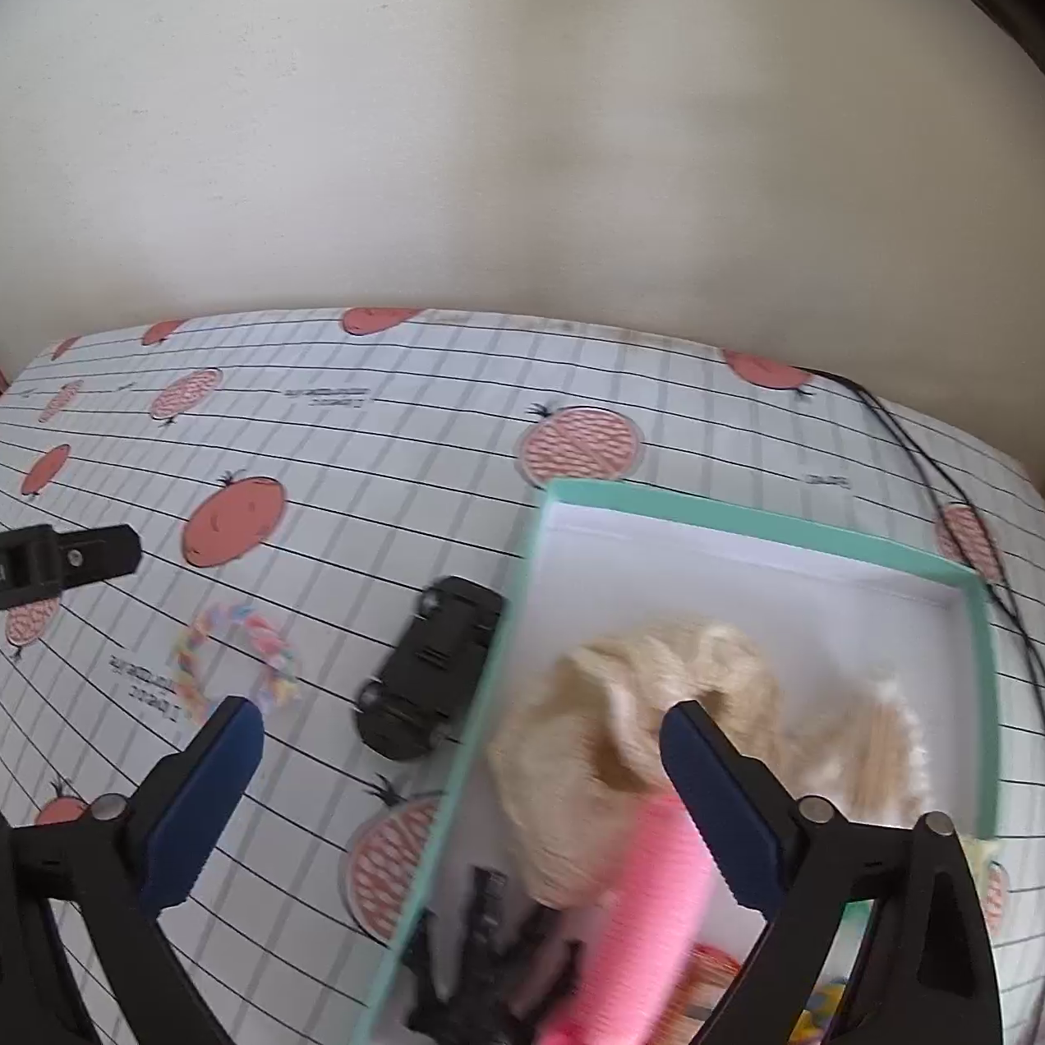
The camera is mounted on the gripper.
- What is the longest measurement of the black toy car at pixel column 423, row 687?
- 8.0 cm end to end.
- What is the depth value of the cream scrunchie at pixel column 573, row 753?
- Around 14.7 cm.
